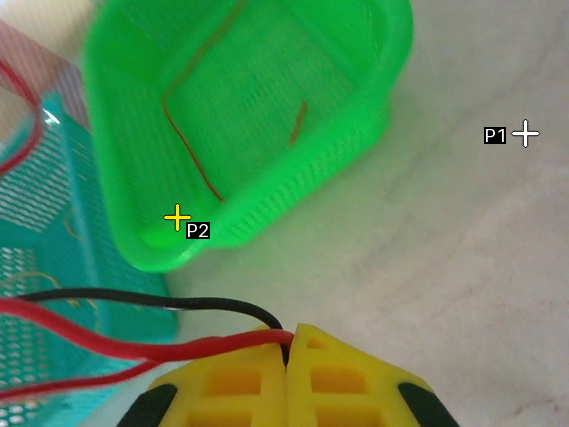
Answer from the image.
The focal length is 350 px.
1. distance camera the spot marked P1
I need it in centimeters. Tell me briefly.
Roughly 23.1 cm.
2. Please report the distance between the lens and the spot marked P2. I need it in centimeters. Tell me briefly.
32.3 cm from the camera.
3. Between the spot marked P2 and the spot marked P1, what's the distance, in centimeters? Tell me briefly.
Looks like 28.1 cm.
